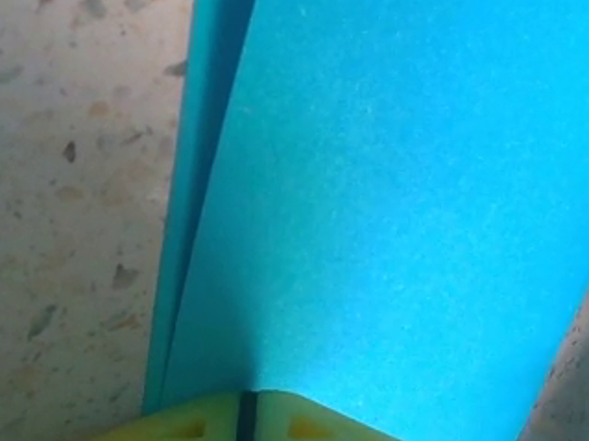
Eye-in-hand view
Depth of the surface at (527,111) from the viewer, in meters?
0.109 m.
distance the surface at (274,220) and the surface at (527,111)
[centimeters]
4.9 cm.
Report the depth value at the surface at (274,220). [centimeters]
8.2 cm.
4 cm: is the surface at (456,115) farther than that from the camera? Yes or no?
Yes.
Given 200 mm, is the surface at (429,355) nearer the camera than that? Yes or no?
Yes.
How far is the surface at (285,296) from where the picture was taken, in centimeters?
8.9 cm.
